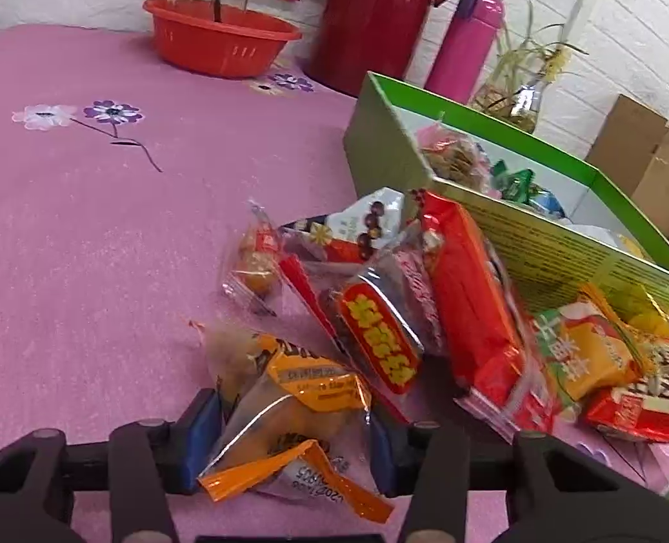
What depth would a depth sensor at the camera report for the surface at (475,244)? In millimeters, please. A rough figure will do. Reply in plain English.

196 mm, roughly.

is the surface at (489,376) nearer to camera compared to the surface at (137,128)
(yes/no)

yes

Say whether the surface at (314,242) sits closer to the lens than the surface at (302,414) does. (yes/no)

no

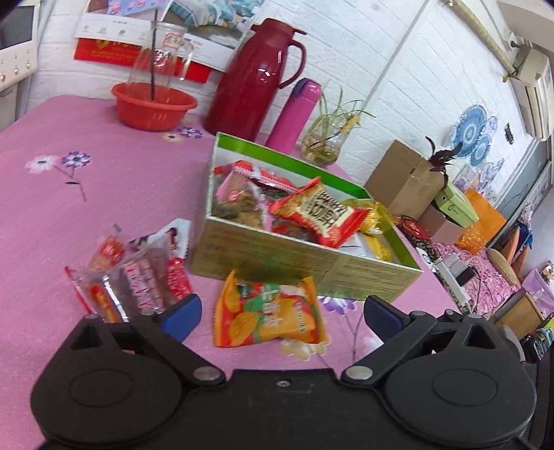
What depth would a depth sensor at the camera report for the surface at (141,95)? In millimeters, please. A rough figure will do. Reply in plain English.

391 mm, roughly.

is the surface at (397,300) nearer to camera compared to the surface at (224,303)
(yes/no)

no

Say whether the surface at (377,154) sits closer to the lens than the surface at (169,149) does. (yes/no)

no

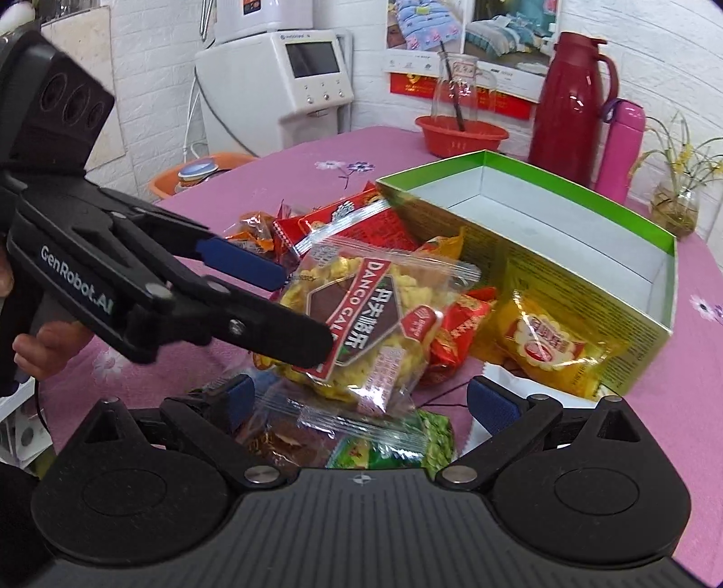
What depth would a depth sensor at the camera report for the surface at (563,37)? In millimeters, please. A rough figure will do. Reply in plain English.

383 mm, roughly.

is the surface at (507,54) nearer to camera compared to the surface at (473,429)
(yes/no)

no

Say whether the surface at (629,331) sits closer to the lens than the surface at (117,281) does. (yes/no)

no

